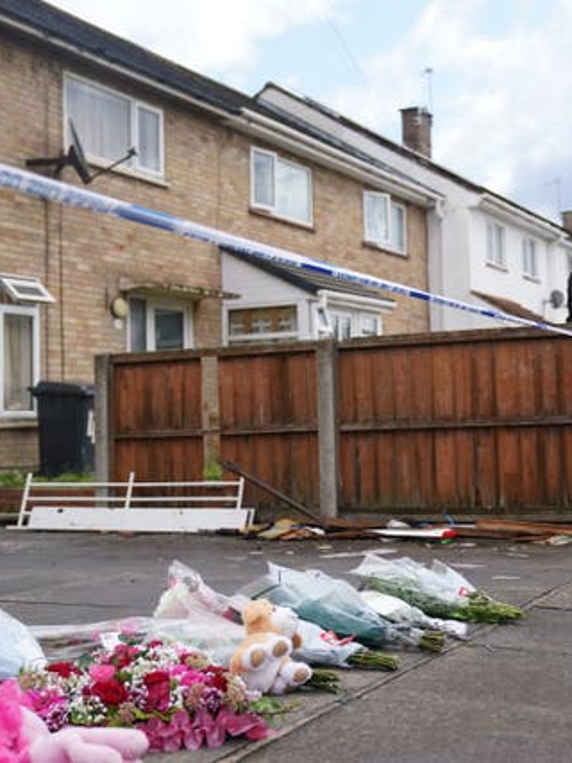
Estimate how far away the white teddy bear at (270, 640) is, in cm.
287.5
